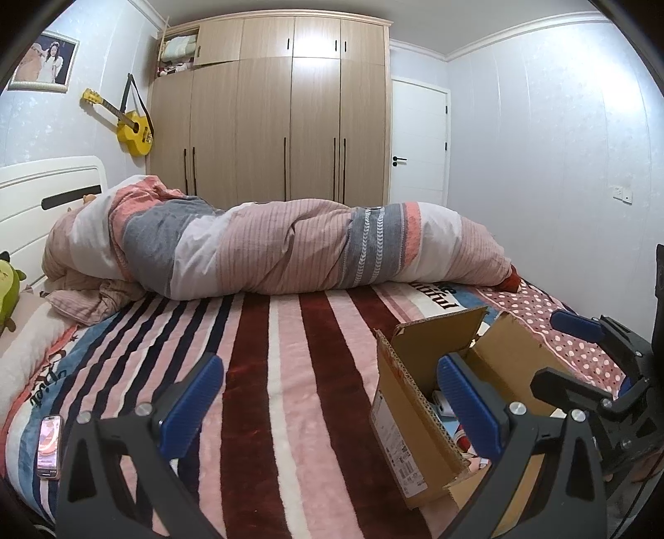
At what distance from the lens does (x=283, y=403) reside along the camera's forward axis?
0.353 m

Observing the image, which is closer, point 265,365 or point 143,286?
point 265,365

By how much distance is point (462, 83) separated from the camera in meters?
1.973

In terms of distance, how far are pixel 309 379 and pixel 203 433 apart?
196mm

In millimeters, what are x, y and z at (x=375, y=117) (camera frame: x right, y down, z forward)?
(388, -1421, 1876)

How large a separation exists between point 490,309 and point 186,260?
79.6cm

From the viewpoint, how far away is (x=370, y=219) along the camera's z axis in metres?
0.650

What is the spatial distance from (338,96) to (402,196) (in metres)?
1.409

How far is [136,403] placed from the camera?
306mm

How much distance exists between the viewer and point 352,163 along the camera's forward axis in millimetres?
2019

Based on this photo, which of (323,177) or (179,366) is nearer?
(179,366)

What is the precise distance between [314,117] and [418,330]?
6.878 ft

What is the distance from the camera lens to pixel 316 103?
173.7cm

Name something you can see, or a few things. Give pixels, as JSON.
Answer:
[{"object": "phone", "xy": [49, 445]}]

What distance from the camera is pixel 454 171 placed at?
2627 mm

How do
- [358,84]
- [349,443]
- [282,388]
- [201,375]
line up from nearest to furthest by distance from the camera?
[201,375] → [349,443] → [282,388] → [358,84]

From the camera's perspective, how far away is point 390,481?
234 mm

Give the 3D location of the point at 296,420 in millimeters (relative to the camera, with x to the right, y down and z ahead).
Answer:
(-50, 203, 326)
